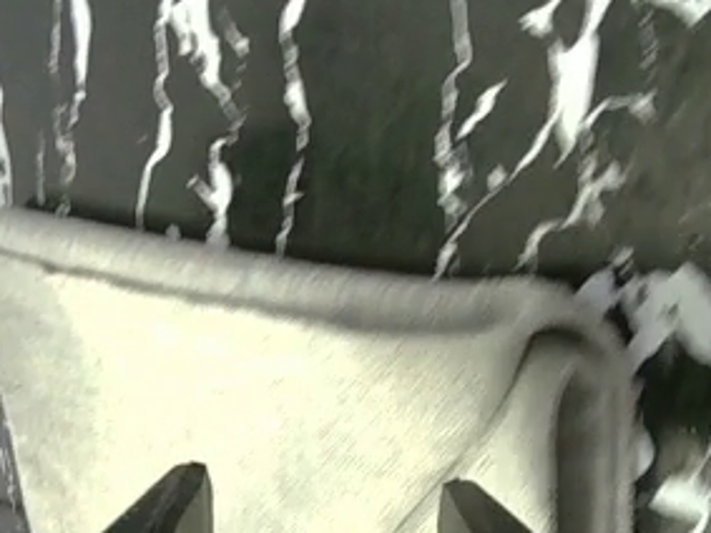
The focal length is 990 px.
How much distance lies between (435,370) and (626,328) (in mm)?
37

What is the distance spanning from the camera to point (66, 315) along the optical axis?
0.29 meters

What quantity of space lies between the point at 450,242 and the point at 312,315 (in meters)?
0.04

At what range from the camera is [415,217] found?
18.2cm

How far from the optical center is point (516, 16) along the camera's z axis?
155mm

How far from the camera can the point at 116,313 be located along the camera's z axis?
0.858 ft

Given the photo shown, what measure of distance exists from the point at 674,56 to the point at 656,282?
0.03 metres

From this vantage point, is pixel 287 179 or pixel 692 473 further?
pixel 287 179

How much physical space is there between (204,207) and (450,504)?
0.12 metres

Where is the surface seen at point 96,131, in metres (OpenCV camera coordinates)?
(-0.071, -0.036, 0.272)

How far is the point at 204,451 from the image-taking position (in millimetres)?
254

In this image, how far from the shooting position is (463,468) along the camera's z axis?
6.95 inches

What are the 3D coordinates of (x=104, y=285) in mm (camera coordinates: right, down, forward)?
(-66, 5, 258)

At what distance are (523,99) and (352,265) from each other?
0.06 meters

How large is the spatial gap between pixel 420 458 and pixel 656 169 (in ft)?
0.24

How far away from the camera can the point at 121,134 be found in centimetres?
26.1

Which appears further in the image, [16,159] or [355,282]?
[16,159]

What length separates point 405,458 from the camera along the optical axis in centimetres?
18.7

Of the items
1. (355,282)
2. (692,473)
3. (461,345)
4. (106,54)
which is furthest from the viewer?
(106,54)

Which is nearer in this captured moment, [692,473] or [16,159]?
[692,473]

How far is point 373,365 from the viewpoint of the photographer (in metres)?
0.19

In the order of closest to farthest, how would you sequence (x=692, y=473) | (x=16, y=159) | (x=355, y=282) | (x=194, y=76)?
1. (x=692, y=473)
2. (x=355, y=282)
3. (x=194, y=76)
4. (x=16, y=159)

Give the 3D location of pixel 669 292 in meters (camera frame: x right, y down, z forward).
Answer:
(0.046, 0.004, 0.145)
